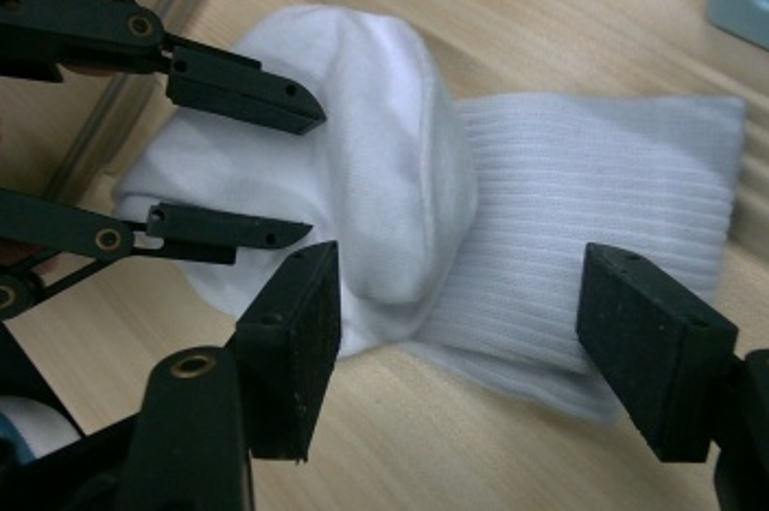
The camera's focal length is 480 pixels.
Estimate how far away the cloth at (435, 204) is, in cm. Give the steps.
Real span ~ 15.9 cm
Edge pixels: (156, 139), (717, 271)
Span in pixels = sqrt((717 - 156)**2 + (271 - 139)**2) = 576 px
Distance from the camera = focal length * real span / span in pixels = 480 * 15.9 / 576 = 13.2 cm
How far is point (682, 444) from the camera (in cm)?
7.1
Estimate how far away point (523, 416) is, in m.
0.133
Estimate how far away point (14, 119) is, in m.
0.215
